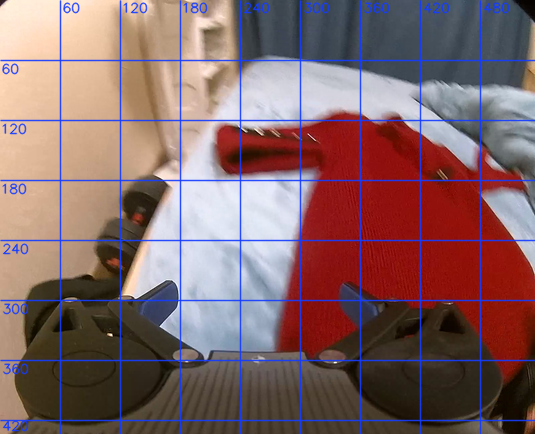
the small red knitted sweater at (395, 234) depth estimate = 31.1 cm
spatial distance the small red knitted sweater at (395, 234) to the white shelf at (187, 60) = 100.6 cm
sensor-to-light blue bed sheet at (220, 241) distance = 31.6 cm
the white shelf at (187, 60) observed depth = 84.2 cm
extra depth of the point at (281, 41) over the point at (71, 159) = 55.0 cm
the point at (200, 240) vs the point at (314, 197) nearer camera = The point at (200, 240)
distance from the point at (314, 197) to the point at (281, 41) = 123.5 cm
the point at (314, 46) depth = 110.8 cm
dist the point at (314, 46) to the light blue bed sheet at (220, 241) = 134.1 cm
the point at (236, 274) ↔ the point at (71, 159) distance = 65.5 cm
